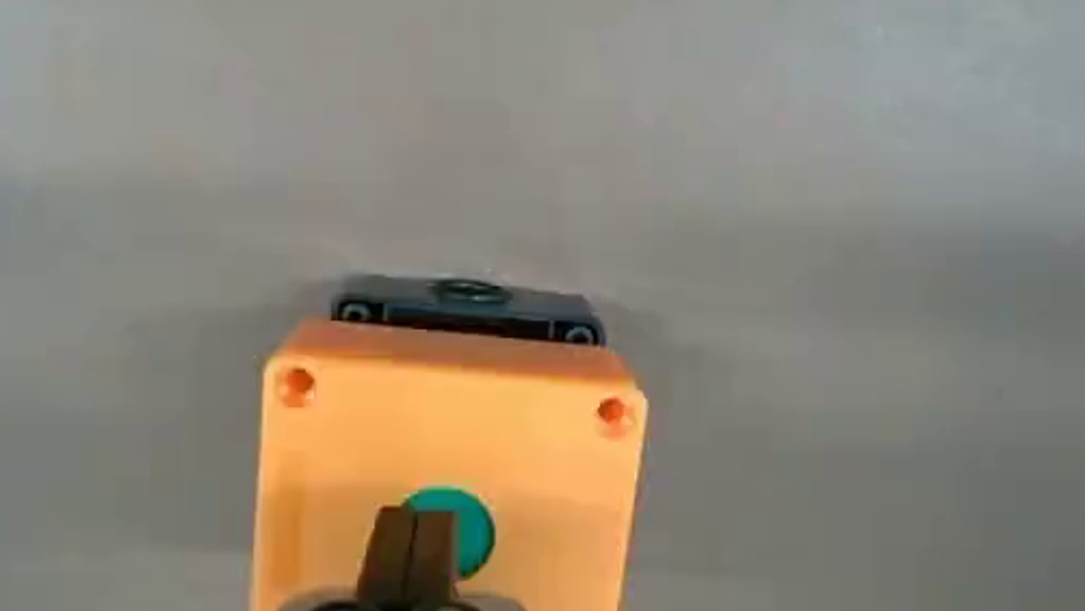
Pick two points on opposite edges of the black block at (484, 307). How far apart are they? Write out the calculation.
Actual span ≈ 6.7 cm
Endpoints: (339, 294), (600, 319)
Span in pixels = √((600 − 339)² + (319 − 294)²) = 262 px
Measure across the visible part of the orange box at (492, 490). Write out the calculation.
Actual span ≈ 7.6 cm
Endpoints: (257, 477), (634, 499)
Span in pixels = √((634 − 257)² + (499 − 477)²) = 378 px
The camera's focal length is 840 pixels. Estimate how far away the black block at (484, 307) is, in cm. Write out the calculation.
Distance from the camera = focal length × actual span / span in pixels = 840 × 6.7 / 262 = 21.5 cm
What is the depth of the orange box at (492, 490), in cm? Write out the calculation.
Distance from the camera = focal length × actual span / span in pixels = 840 × 7.6 / 378 = 16.9 cm
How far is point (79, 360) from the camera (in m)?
0.246
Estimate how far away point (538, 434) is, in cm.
16.8
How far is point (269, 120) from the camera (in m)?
0.235
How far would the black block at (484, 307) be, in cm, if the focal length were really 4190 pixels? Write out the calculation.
Distance from the camera = focal length × actual span / span in pixels = 4190 × 6.7 / 262 = 107.1 cm
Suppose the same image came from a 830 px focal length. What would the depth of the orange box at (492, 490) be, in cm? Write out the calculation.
Distance from the camera = focal length × actual span / span in pixels = 830 × 7.6 / 378 = 16.7 cm
